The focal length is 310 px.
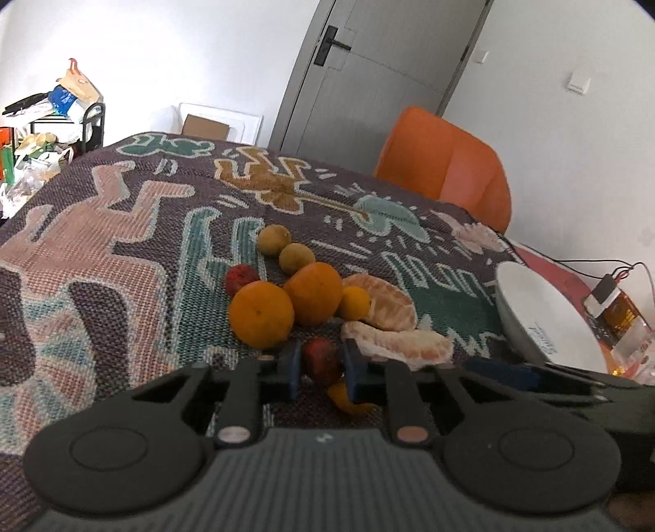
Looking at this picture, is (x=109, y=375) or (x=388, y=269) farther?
(x=388, y=269)

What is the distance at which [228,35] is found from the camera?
3.720ft

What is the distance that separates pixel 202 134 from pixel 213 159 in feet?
4.28

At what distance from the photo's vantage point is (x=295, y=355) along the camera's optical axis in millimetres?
114

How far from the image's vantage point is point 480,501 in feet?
0.12

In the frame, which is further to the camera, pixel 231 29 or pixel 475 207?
pixel 231 29

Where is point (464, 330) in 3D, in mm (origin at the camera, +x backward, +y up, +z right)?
(-260, -54, 131)

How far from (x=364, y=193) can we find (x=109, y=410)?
413mm

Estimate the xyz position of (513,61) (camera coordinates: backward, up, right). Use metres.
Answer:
(-0.997, 1.032, 0.925)

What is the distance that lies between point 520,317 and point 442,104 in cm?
166.4

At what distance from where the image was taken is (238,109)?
141.4cm

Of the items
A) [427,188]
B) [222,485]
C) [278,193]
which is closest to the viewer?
[222,485]

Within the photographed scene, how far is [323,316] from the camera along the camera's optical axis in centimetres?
19.8

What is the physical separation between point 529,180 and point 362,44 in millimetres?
1072

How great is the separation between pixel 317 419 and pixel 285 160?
37.5 cm

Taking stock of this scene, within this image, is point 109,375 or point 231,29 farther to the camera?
point 231,29

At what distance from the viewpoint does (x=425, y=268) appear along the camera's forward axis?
323mm

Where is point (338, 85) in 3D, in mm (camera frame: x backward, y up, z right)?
(-1403, 1001, 78)

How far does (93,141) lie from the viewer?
121.9 centimetres

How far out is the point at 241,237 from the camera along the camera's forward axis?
0.828 feet

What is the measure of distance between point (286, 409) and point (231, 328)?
6.0 centimetres

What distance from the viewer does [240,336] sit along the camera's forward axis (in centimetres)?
16.7

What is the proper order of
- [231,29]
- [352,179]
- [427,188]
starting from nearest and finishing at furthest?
[352,179], [427,188], [231,29]
